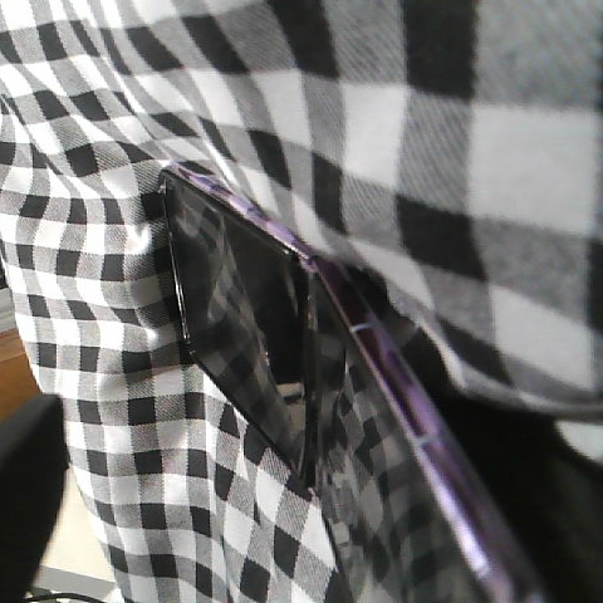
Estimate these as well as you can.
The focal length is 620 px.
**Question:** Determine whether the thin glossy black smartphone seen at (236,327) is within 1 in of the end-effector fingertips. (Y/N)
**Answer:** N

